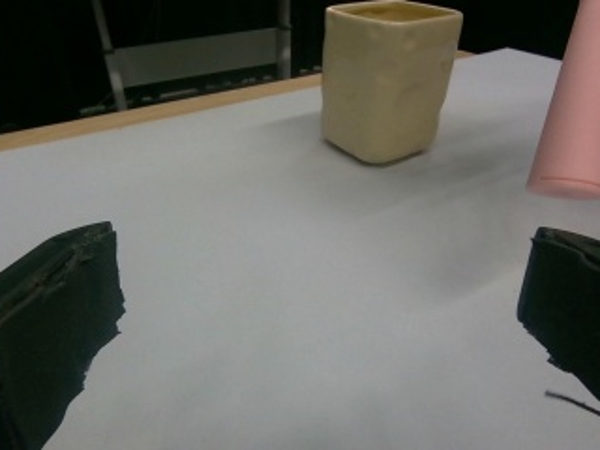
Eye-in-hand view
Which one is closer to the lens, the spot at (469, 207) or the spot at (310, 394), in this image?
The spot at (310, 394) is closest.

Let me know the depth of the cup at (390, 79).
Approximately 294 millimetres.

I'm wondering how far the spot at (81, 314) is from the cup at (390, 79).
Roughly 274 millimetres in a straight line.

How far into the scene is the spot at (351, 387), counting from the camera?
Around 184 millimetres.

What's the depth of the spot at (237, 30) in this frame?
It's 1701 millimetres away.

